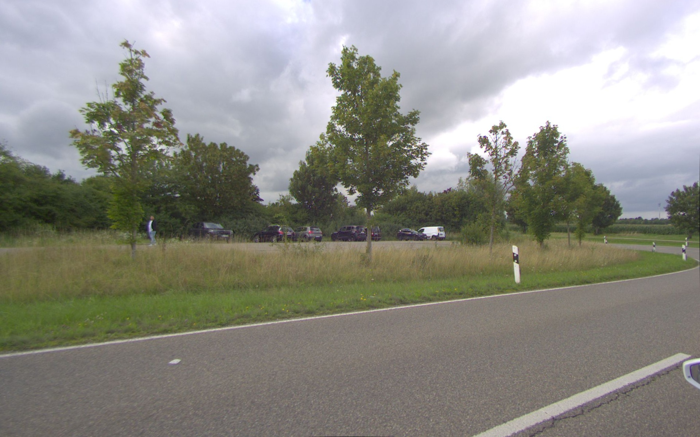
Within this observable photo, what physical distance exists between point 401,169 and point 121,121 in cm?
851

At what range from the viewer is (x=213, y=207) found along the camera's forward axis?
36102 millimetres

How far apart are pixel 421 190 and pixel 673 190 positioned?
37980mm

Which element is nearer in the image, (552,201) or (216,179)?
(552,201)

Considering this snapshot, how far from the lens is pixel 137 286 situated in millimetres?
7455

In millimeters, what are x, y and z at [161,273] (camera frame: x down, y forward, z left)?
(1170, 8404, 4470)

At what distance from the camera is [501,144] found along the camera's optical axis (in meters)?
17.5

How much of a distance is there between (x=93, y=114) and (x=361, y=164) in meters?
7.63

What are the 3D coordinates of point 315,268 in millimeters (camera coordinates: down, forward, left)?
(1321, 10332, 1081)

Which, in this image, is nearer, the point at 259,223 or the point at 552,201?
the point at 552,201

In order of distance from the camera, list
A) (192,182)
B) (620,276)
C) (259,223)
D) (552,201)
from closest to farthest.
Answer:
1. (620,276)
2. (552,201)
3. (192,182)
4. (259,223)

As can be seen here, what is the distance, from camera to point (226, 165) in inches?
1372

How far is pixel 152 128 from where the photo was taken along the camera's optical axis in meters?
9.49

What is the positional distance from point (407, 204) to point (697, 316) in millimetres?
52447

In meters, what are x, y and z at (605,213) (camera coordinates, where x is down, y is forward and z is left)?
(-1.45, 70.22, -49.48)

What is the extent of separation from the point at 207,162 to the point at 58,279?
29.0 meters

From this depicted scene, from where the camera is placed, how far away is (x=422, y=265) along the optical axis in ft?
39.8

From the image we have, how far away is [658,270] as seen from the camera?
13.7 metres

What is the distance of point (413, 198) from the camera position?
58050 millimetres

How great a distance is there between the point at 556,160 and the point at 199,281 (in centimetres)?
2192

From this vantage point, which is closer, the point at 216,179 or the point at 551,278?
the point at 551,278

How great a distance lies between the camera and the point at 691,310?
639 cm

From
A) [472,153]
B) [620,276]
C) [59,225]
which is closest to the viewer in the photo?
[620,276]
